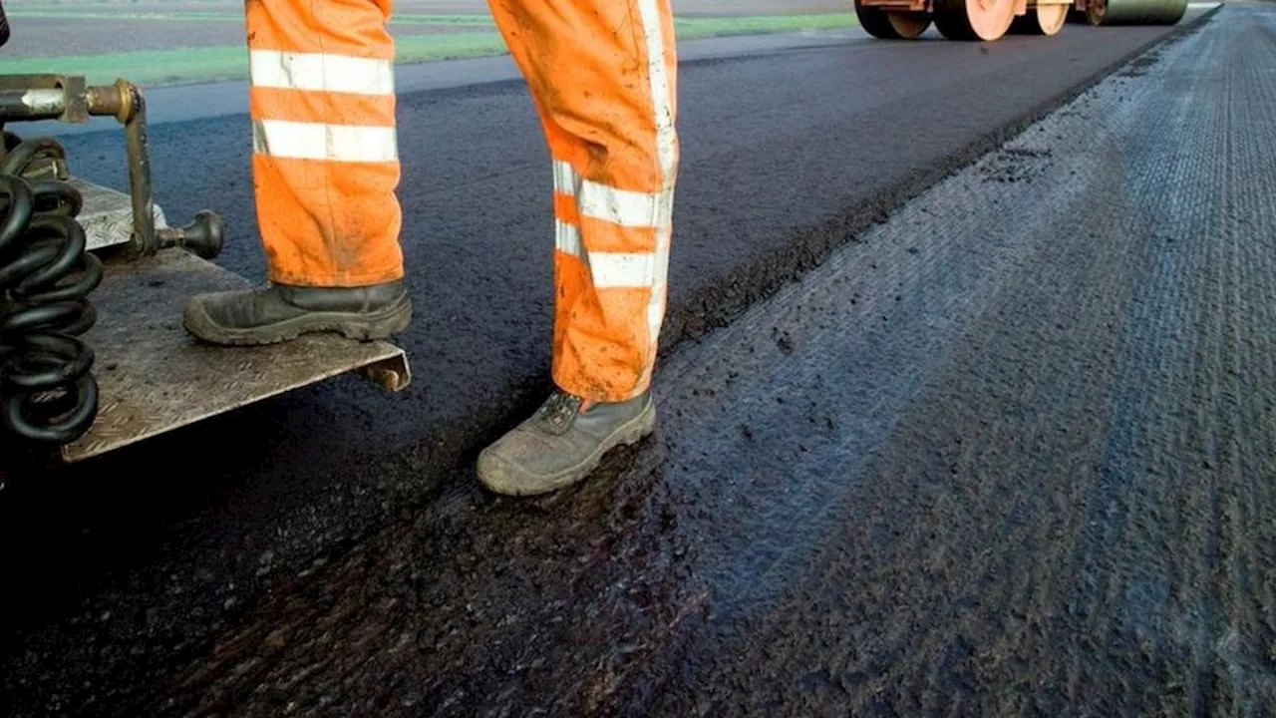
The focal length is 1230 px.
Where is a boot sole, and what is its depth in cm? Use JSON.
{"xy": [303, 326], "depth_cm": 166.8}
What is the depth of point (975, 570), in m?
1.442
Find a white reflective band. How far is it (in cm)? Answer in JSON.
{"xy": [324, 141], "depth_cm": 159.2}
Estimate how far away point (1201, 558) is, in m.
1.463
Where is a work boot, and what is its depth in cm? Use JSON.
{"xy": [297, 312], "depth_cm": 166.5}
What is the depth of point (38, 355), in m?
1.335
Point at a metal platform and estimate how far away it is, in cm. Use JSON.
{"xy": [181, 363], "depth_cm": 157.4}
